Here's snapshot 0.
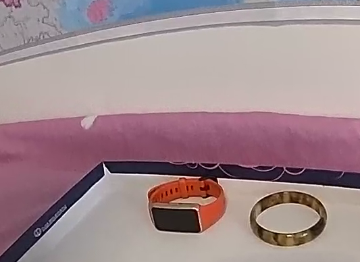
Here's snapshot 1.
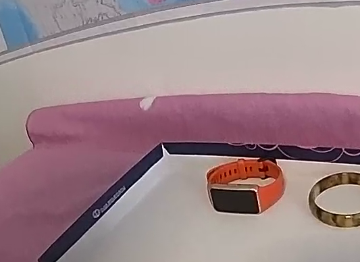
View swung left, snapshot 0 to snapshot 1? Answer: yes
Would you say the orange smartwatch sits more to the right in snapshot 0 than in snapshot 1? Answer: no
